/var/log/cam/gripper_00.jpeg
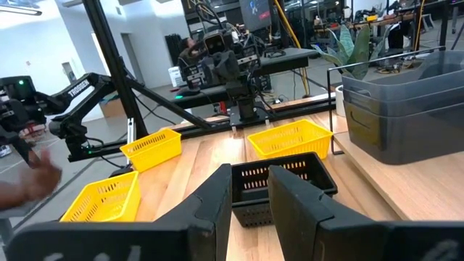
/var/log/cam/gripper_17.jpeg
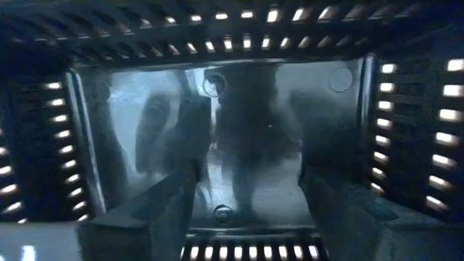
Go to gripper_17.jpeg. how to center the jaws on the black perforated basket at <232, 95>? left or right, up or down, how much 1 cm left, 3 cm up
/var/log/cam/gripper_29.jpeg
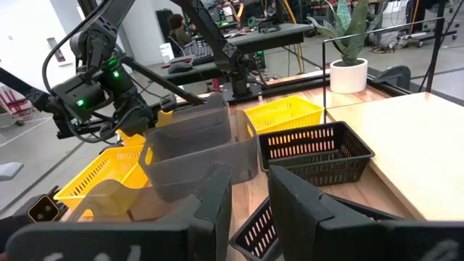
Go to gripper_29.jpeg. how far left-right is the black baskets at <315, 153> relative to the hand 14 cm right
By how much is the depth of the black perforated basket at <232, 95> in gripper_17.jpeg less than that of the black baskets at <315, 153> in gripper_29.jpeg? 32 cm
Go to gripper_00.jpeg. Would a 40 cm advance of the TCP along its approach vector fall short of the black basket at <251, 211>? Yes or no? no
